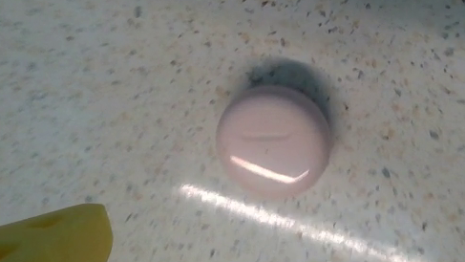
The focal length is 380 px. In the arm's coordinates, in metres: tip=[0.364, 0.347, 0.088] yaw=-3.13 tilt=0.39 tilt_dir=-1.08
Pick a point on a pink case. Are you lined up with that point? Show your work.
Pink case: at (273, 141)
Going straight down, the gripper lands at: (320, 152)
Offset right in the picture ≈ -0.019 m
Offset up in the picture ≈ 0.004 m
Picture right, in the arm's axes = (cos(yaw), sin(yaw)) = (cos(-3.13), sin(-3.13)) = (-1.000, -0.012)
Picture up, in the arm's axes = (-sin(yaw), cos(yaw)) = (0.012, -1.000)
Move = offset right × picture right + offset up × picture up = -0.019 × (-1.000, -0.012) + 0.004 × (0.012, -1.000) = (0.019, -0.004) m
Goal = tip + move = (0.364, 0.347) + (0.019, -0.004) = (0.383, 0.343) m
Length of the move = √(0.019² + (-0.004)²) = 0.019 m
Lined up (within 0.02 m)? 0.019 < 0.02, so yes
